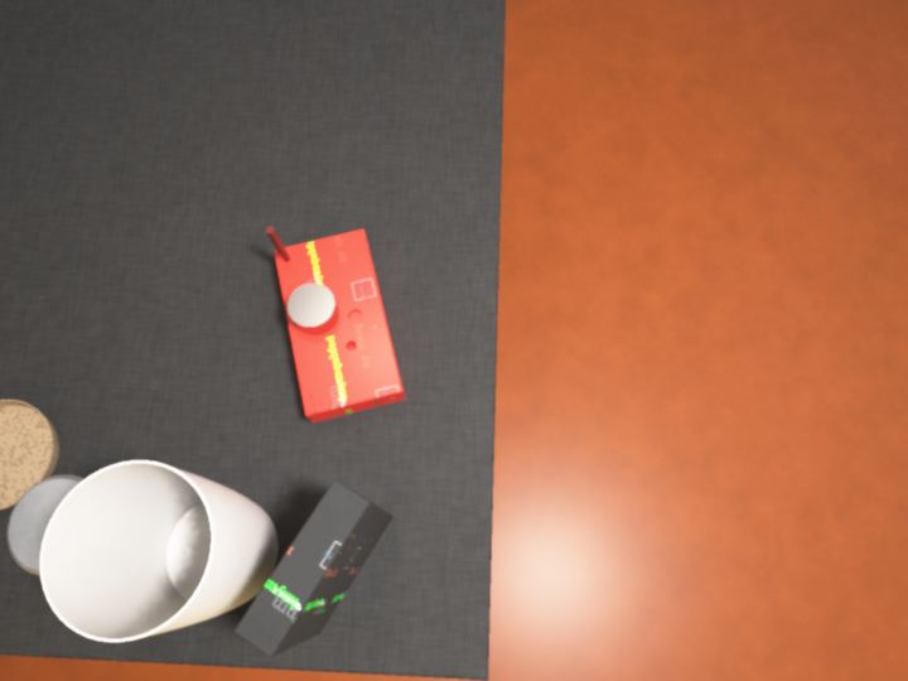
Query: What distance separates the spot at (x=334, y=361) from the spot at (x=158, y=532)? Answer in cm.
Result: 21
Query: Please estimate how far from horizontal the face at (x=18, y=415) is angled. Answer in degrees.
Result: 0
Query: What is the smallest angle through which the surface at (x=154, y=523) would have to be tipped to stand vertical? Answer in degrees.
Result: 4
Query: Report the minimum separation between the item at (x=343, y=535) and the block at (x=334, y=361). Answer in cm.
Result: 8
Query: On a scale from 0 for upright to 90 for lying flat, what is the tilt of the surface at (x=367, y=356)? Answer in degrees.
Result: 90
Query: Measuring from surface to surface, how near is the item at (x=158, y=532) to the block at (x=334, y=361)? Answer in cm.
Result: 9
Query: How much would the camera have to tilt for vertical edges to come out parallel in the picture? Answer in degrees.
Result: 72
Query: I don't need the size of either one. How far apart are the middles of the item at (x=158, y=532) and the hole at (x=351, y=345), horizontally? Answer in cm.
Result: 21
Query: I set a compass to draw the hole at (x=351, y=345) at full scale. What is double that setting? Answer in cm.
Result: 1
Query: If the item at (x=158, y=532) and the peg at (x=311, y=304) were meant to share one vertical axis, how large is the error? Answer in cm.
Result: 23
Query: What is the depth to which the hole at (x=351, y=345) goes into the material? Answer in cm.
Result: 1
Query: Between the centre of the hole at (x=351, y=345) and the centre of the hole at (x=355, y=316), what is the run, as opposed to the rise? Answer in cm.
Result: 3
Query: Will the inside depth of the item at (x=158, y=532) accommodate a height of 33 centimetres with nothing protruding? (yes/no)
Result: no
